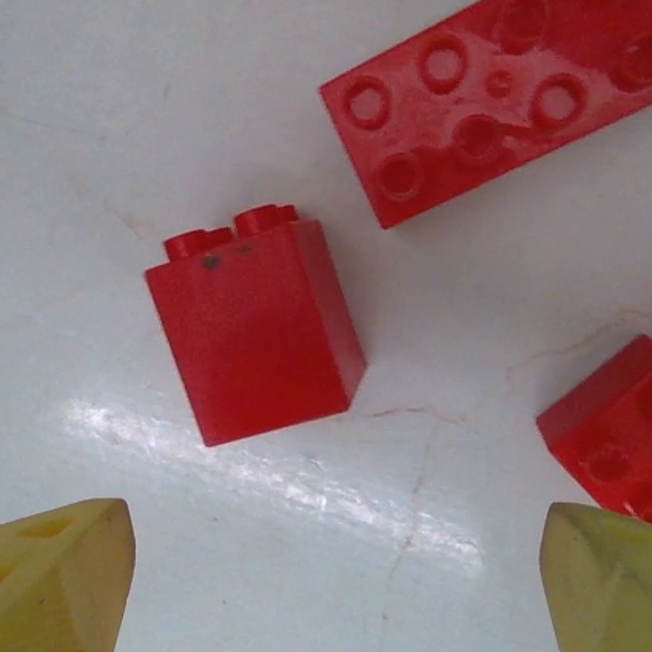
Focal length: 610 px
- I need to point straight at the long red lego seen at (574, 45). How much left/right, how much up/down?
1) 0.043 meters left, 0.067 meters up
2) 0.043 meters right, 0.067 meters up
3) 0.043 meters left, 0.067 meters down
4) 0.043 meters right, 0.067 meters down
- 2) 0.043 meters right, 0.067 meters up
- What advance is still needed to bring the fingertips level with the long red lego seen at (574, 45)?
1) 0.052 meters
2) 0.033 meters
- 1) 0.052 meters
